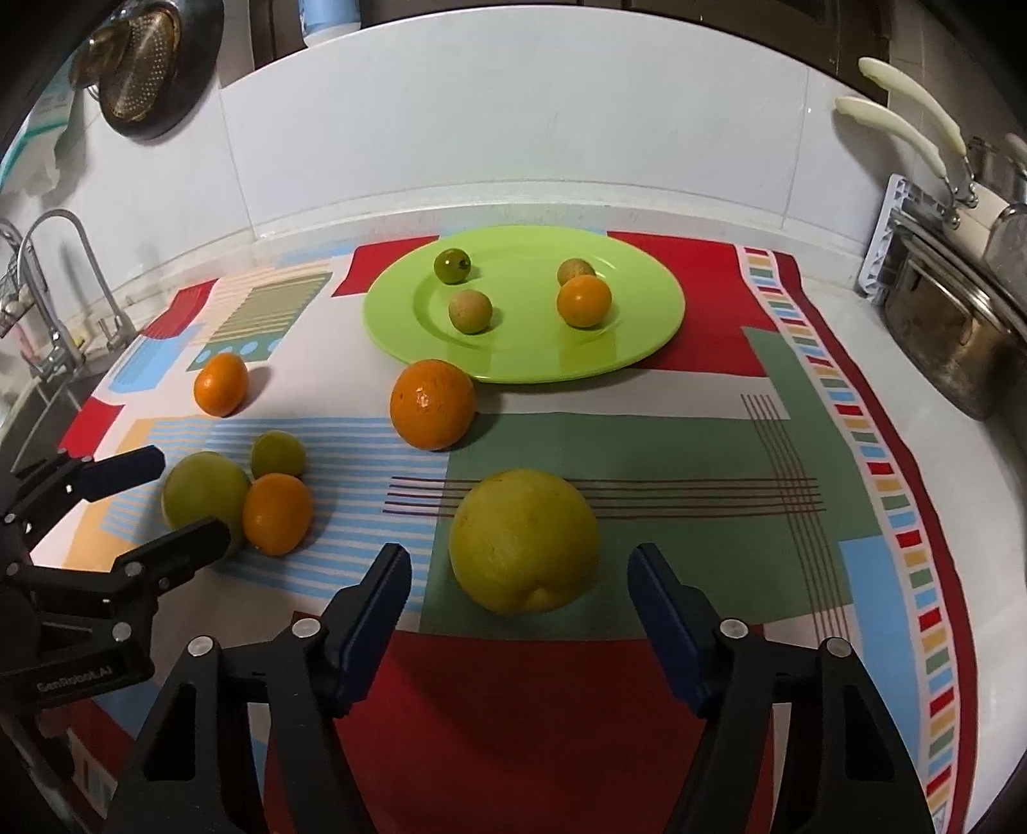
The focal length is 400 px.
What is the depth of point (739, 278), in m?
0.295
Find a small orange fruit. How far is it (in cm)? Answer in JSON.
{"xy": [433, 395], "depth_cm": 16.1}
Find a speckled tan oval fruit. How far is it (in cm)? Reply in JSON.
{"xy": [468, 308], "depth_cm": 22.3}
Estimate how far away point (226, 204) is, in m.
0.298
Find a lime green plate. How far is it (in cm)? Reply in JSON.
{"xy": [526, 342], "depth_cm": 22.9}
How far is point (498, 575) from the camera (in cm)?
10.6
